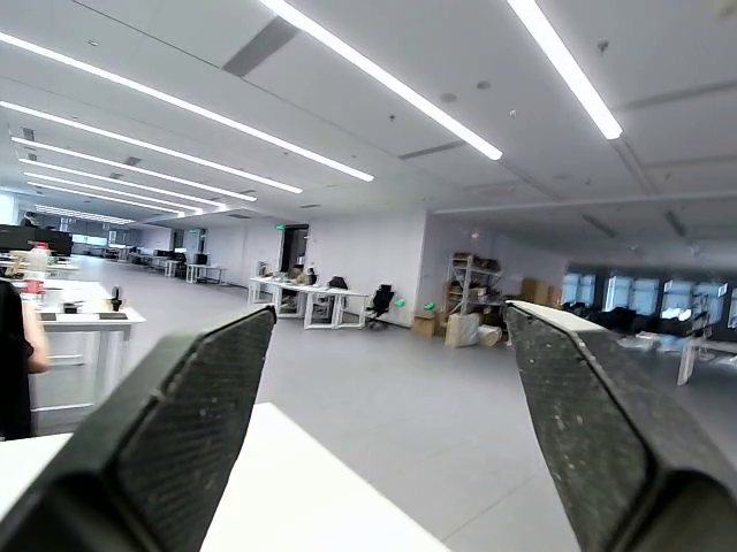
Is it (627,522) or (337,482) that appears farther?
(337,482)

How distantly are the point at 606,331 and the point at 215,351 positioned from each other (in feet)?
0.26

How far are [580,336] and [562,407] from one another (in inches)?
0.61

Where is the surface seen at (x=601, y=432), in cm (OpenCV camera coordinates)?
(3.8, 2.4, 6.1)

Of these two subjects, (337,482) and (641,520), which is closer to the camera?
(641,520)

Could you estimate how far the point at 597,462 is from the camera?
0.203ft

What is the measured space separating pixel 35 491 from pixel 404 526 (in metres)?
0.55

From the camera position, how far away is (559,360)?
7.3cm

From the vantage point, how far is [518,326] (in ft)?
0.30

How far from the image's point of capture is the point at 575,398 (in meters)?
0.07

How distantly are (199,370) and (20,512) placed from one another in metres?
0.03

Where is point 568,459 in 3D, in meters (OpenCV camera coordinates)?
(0.037, 0.033, 0.070)

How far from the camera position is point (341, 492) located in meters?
0.56

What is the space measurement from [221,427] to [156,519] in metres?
0.02

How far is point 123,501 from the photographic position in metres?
0.05

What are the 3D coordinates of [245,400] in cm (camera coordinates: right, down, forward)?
(-3.1, 2.5, 8.1)

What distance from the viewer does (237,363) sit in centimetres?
7.7

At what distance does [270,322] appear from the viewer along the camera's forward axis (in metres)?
0.10

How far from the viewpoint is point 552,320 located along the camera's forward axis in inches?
3.09

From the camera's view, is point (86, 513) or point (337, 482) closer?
point (86, 513)
